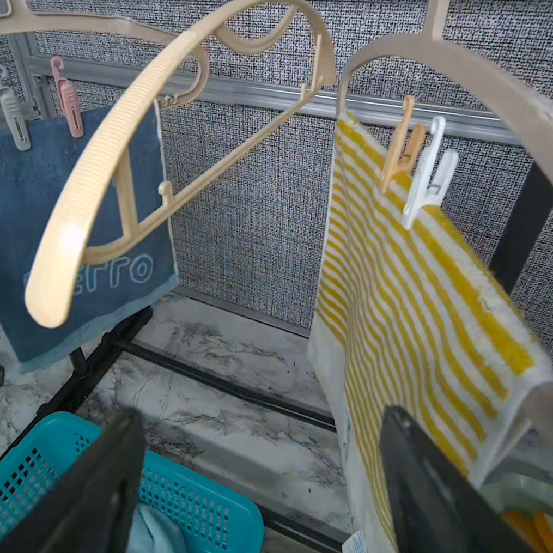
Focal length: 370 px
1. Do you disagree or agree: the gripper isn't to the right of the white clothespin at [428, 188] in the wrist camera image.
agree
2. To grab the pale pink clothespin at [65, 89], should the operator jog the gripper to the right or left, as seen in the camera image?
left
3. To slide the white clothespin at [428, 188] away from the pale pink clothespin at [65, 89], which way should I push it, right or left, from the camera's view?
right
